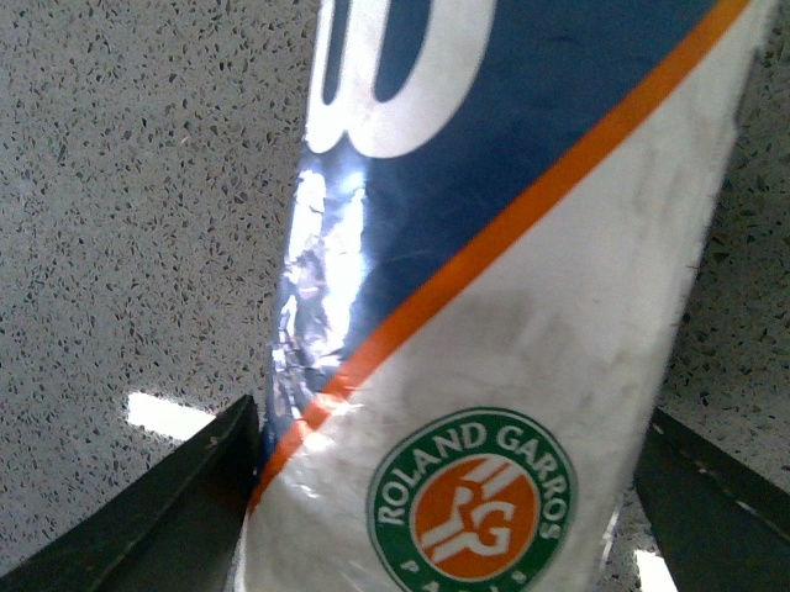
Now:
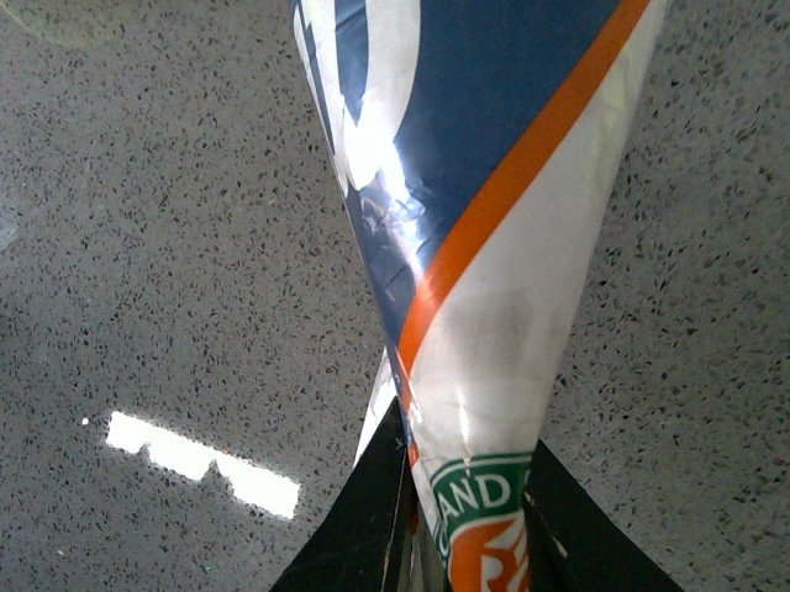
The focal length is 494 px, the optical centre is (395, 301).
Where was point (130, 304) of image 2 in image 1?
[42, 281]
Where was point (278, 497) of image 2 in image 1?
hidden
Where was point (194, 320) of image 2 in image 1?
[114, 293]
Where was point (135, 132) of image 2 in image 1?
[17, 70]
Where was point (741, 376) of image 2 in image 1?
out of view
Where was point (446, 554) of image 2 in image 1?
moved
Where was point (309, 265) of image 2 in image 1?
[236, 215]
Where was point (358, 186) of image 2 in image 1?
moved
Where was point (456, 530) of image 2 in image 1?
moved
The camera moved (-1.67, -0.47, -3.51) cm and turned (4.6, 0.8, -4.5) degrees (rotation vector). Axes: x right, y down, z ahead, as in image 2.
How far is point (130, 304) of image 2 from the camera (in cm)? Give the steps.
Match in image 1: (42, 281)
Lens distortion: small
Without the rotation = (42, 281) rotated by (-4.6, -0.8, 4.5) degrees = (33, 293)
Parallax in x = 33 - 130 = -97 px
Pixels from centre = 33 - 395 = -362 px
Depth = (focal length * move right - pixels from centre * move ahead) / parallax = (494 * (-1.67) - (-362) * (-3.51)) / (-97) = (-824.98 - 1270.62) / (-97) = -2095.6 / (-97) = 21.6 cm
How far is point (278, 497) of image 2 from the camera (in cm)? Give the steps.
Match in image 1: hidden, so can't triangulate
Depth by eye: about 19.6 cm
